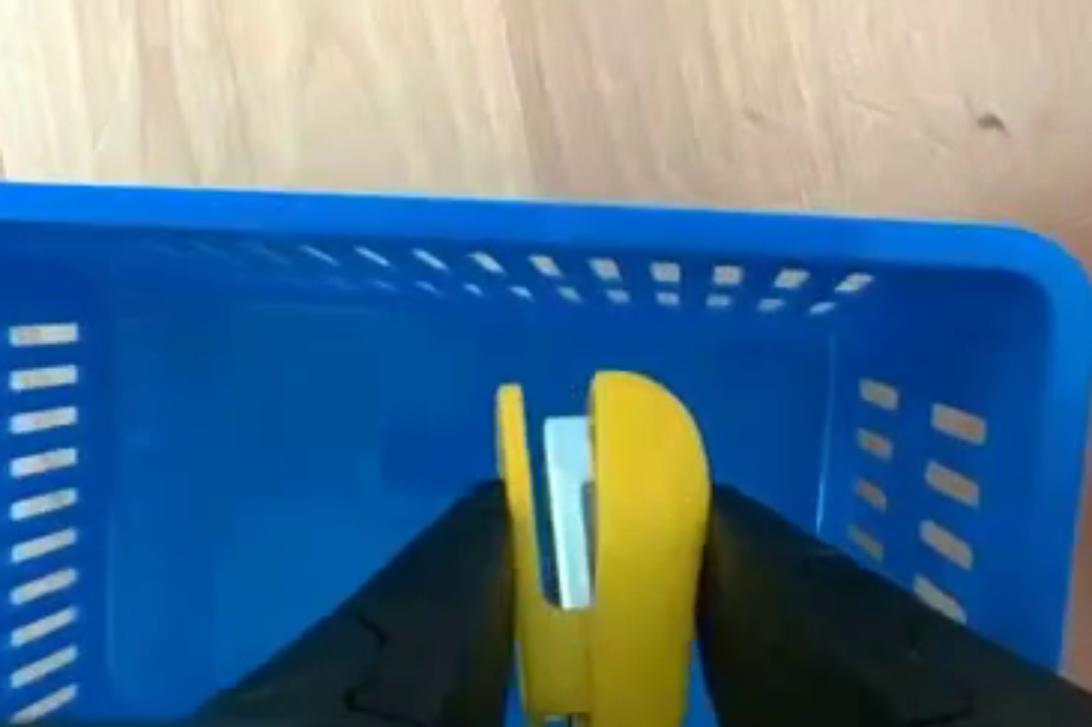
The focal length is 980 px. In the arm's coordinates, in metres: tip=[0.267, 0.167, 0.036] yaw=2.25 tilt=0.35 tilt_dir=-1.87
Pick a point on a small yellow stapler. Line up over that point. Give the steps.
Small yellow stapler: at (596, 560)
Going straight down, the gripper lands at: (612, 527)
Error right in the picture ≈ 0.000 m
Error up in the picture ≈ 0.000 m
Picture right, in the arm's axes = (cos(yaw), sin(yaw)) = (cos(2.25), sin(2.25)) = (-0.628, 0.778)
Picture up, in the arm's axes = (-sin(yaw), cos(yaw)) = (-0.778, -0.628)
Move = error right × picture right + error up × picture up = 0.000 × (-0.628, 0.778) + 0.000 × (-0.778, -0.628) = (0.000, 0.000) m
New position = tip + move = (0.267, 0.167) + (0.000, 0.000) = (0.267, 0.167) m
Length of the move = √(0.000² + 0.000²) = 0.000 m
Already lined up (within 0.02 m)? 0.000 < 0.02, so yes
